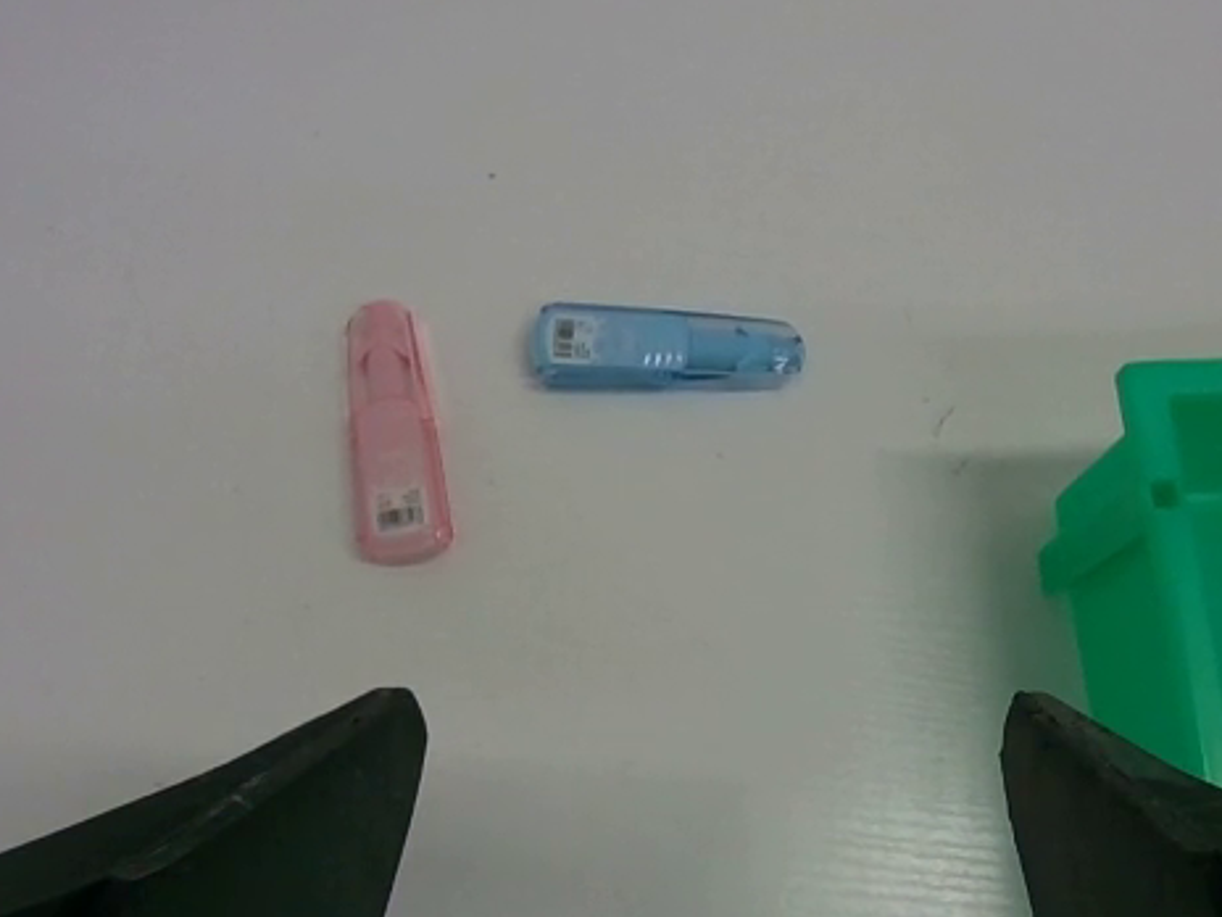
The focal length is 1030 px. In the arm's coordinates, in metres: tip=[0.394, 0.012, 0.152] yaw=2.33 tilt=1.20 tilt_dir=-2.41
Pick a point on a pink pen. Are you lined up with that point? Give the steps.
Pink pen: pixel (404, 520)
Where the gripper would land if lowered vertically: (698, 817)
Gap right in the image ≈ -0.087 m
Gap up in the image ≈ 0.083 m
Image right, in the arm's axes = (cos(yaw), sin(yaw)) = (cos(2.33), sin(2.33)) = (-0.688, 0.725)
Image up, in the arm's axes = (-sin(yaw), cos(yaw)) = (-0.725, -0.688)
Move = gap right × image right + gap up × image up = -0.087 × (-0.688, 0.725) + 0.083 × (-0.725, -0.688) = (0.000, -0.120) m
Target = tip + move = (0.394, 0.012) + (0.000, -0.120) = (0.394, -0.108) m
Length of the move = √(0.000² + (-0.120)²) = 0.120 m
Lined up (within 0.02 m)? 0.120 ≥ 0.02, so no
